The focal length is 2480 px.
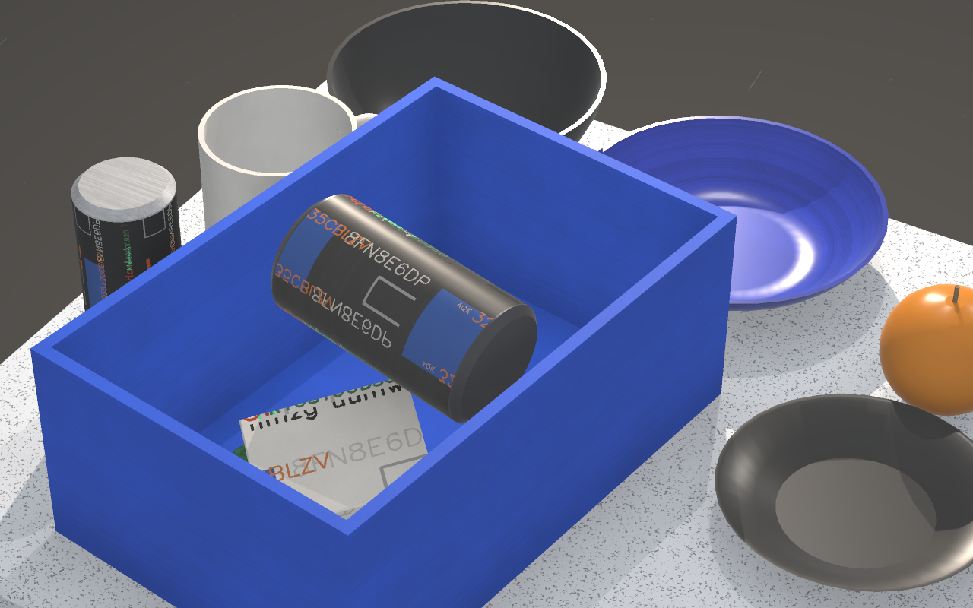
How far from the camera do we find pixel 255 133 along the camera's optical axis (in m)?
1.382

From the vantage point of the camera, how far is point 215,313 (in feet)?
4.168

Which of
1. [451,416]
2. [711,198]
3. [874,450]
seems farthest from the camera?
[711,198]

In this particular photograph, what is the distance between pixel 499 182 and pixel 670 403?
6.39 inches

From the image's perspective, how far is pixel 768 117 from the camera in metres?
2.778

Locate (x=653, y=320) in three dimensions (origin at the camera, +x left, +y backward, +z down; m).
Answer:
(-0.083, -1.232, 0.008)

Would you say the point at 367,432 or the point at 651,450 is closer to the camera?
the point at 367,432

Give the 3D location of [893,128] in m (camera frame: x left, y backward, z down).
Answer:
(-0.454, -2.762, -0.195)

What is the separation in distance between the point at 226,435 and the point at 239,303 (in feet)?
0.236

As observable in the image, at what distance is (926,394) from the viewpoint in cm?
129.2

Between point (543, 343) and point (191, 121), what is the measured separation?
4.798 ft

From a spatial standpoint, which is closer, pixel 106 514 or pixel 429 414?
pixel 106 514

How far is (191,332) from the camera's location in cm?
126.1

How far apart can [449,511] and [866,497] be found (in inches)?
9.67

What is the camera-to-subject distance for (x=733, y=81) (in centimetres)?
283.3

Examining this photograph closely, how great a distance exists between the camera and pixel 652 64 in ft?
9.379

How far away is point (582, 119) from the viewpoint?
1.436m

